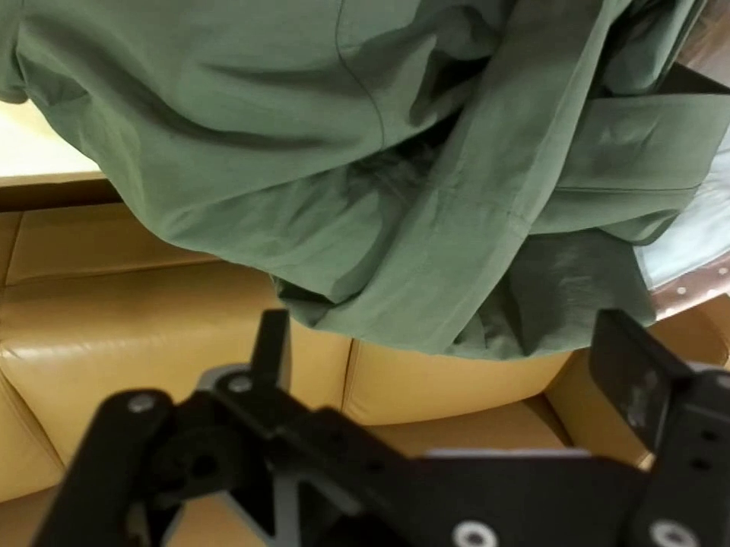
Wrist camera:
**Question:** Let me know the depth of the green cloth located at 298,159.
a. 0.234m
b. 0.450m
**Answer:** a

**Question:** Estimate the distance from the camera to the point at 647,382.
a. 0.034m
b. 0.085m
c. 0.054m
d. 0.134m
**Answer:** d

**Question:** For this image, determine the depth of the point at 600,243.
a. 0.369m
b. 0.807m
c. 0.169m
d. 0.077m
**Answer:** a

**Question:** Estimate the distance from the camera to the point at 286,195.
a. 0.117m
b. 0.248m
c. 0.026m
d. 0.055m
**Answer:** b

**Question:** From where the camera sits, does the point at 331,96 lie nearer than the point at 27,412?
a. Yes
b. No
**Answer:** a

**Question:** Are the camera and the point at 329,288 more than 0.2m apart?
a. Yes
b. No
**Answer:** a

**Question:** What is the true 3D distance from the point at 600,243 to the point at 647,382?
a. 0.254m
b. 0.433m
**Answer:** a

